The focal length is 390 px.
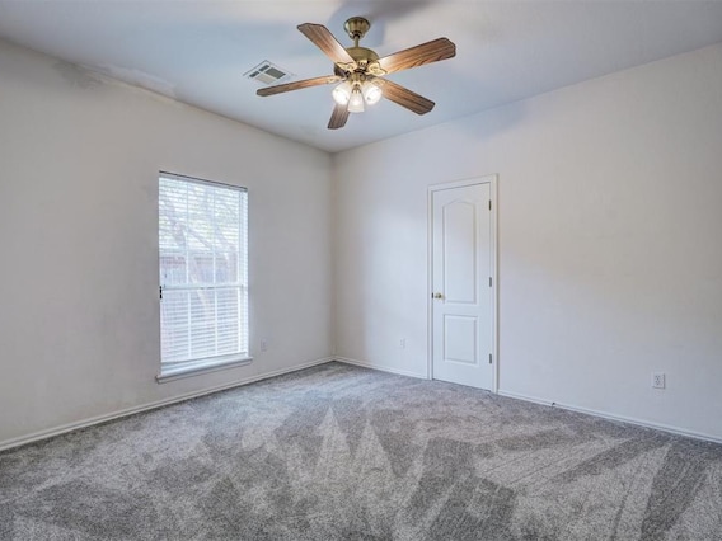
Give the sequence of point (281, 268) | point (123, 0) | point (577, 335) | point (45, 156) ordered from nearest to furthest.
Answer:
1. point (123, 0)
2. point (45, 156)
3. point (577, 335)
4. point (281, 268)

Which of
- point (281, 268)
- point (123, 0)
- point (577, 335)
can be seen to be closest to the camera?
point (123, 0)

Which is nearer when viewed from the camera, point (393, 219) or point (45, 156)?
point (45, 156)

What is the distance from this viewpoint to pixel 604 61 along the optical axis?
305 cm

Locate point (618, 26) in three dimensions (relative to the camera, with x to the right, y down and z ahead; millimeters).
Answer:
(1683, -1603, 2620)

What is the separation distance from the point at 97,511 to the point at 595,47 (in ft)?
13.9

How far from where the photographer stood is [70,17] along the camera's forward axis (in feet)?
7.93

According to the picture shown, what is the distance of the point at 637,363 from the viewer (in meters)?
3.17

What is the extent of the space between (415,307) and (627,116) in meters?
2.61

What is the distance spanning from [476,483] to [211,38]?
3293 millimetres

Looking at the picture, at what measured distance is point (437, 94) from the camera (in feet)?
11.7

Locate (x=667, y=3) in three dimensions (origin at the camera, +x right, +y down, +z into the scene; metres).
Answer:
(1.84, -1.60, 2.41)

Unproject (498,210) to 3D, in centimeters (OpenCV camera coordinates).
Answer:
(135, -59, 388)

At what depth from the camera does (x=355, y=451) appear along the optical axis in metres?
2.67

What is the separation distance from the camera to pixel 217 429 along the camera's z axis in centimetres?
299

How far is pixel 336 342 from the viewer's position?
527 centimetres

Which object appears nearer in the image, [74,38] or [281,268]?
[74,38]

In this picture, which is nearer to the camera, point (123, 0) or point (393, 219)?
point (123, 0)

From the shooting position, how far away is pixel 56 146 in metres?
2.89

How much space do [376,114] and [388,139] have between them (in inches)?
28.9

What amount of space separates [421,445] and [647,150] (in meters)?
2.84

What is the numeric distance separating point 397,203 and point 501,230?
130 cm

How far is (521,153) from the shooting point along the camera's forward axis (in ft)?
12.2
